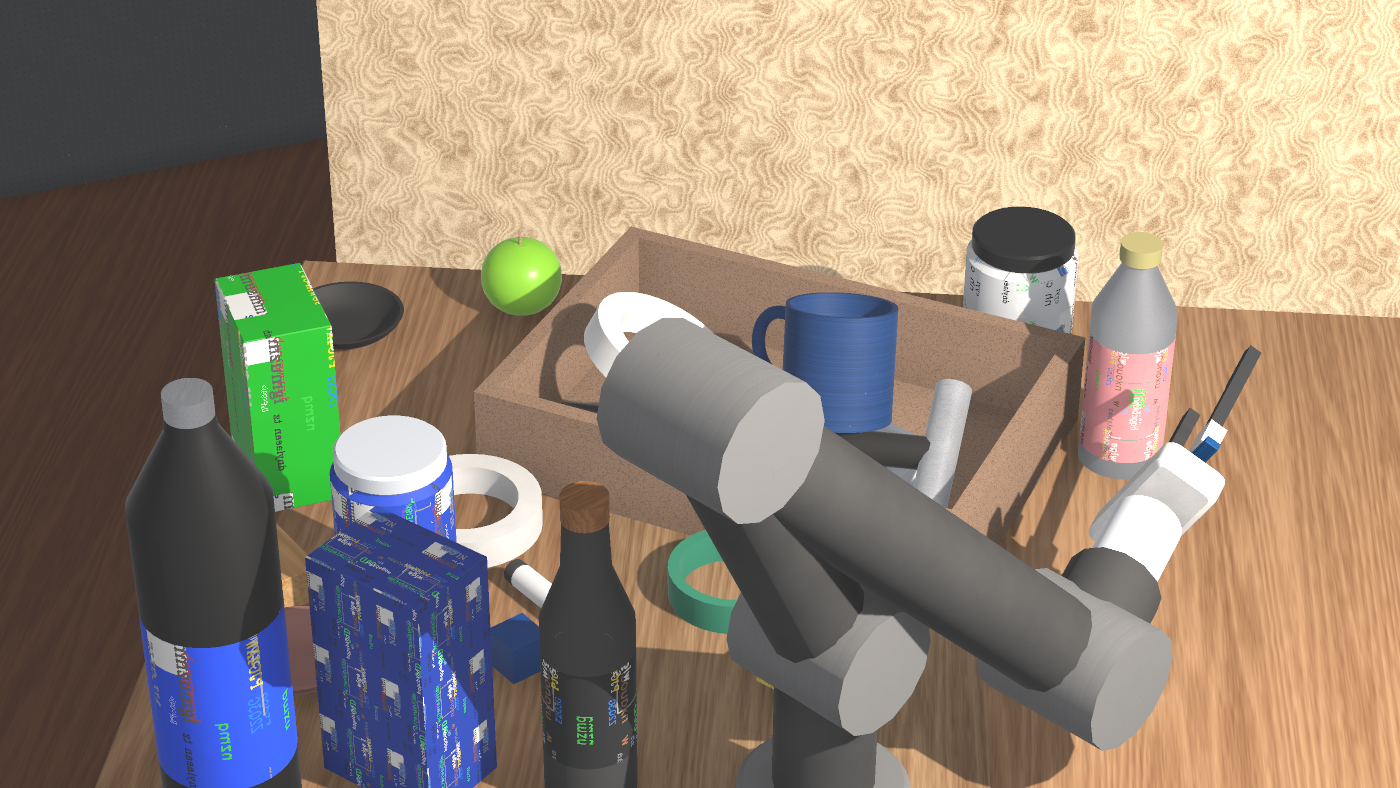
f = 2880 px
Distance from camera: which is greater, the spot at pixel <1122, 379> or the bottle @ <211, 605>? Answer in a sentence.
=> The spot at pixel <1122, 379>, it's more distant.
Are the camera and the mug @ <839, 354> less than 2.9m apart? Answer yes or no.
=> Yes
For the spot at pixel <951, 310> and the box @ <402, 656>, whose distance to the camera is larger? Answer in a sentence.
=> It's the spot at pixel <951, 310>.
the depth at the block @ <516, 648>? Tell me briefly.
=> Roughly 1.93m.
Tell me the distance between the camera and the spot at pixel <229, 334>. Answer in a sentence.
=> Its depth is about 2.07m.
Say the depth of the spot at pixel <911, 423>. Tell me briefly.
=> Estimated at 2.19m.
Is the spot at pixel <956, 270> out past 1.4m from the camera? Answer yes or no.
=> Yes
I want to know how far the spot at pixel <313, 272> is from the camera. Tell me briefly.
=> 2.38m or so.
